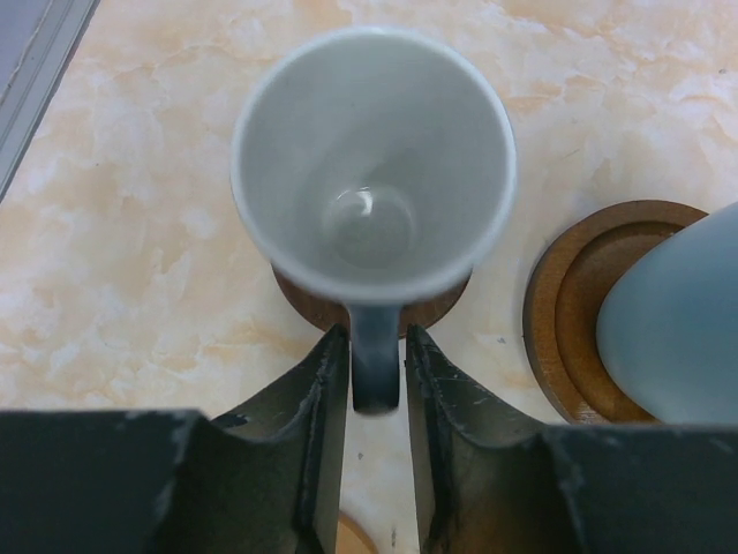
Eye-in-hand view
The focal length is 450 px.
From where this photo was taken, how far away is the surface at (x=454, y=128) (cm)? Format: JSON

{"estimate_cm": 10.9}

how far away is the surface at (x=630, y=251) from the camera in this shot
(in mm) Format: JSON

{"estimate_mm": 192}

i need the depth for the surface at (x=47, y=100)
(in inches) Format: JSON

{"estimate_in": 8.3}

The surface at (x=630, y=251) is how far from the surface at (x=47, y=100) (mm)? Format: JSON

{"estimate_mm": 275}

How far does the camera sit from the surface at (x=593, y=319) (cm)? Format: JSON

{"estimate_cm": 18.6}

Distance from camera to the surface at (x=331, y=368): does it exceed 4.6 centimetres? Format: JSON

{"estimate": true}

